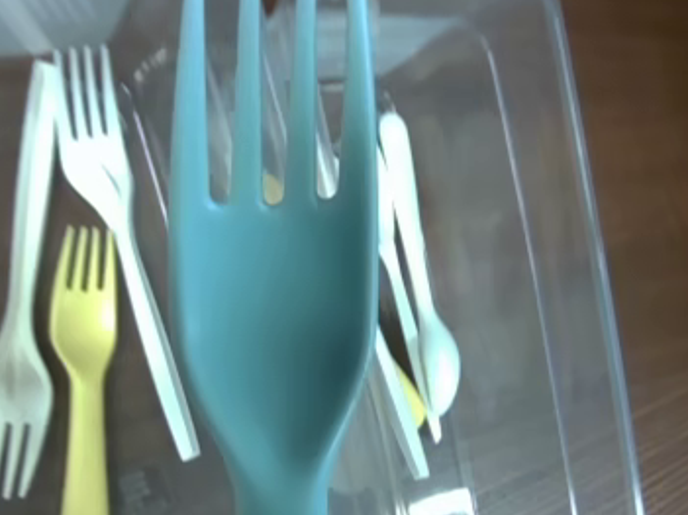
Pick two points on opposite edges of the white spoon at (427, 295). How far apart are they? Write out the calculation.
True span ~ 15.8 cm
Edges: (399, 116), (446, 408)
Apparent span = sqrt((446 - 399)**2 + (408 - 116)**2) = 296 px
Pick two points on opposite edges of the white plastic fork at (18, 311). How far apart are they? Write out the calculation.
True span ~ 17.0 cm
Edges: (3, 496), (39, 63)
Apparent span = sqrt((39 - 3)**2 + (496 - 63)**2) = 434 px
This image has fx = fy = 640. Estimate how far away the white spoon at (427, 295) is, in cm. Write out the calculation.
Depth = focal length * true span / apparent span = 640 * 15.8 / 296 = 34.2 cm
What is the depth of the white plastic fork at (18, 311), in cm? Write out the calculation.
Depth = focal length * true span / apparent span = 640 * 17.0 / 434 = 25.1 cm
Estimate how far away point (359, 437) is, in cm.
32.1
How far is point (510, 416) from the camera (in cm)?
38.3
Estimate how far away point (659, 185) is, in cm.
46.1
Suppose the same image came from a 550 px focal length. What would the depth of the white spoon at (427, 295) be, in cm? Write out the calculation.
Depth = focal length * true span / apparent span = 550 * 15.8 / 296 = 29.4 cm
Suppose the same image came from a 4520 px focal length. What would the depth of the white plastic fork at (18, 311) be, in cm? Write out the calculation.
Depth = focal length * true span / apparent span = 4520 * 17.0 / 434 = 177.1 cm
